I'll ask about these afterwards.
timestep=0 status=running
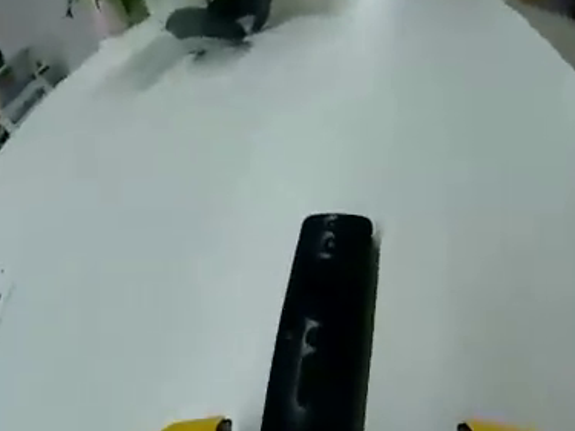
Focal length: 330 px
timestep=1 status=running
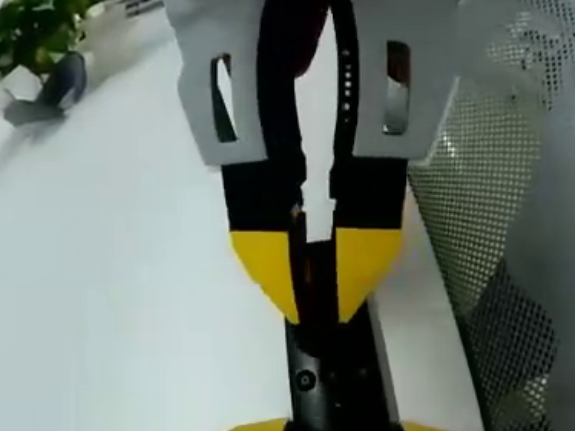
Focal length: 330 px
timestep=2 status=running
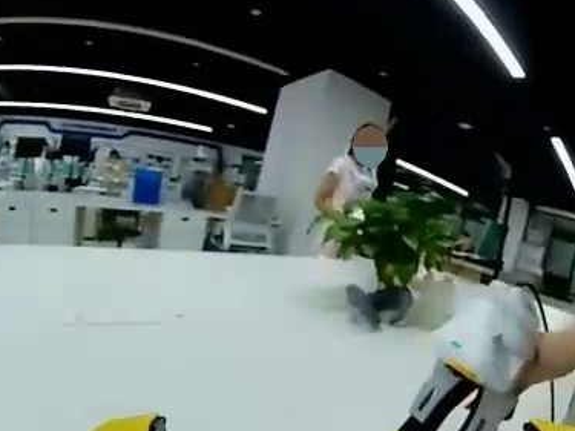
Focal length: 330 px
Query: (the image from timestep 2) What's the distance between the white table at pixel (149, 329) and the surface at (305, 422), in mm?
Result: About 317 mm apart.
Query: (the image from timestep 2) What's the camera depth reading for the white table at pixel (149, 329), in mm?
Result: Estimated at 500 mm.
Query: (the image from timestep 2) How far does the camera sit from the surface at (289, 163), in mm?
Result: About 3293 mm.
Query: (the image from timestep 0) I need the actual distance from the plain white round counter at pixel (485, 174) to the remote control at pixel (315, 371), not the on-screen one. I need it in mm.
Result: Looks like 168 mm.
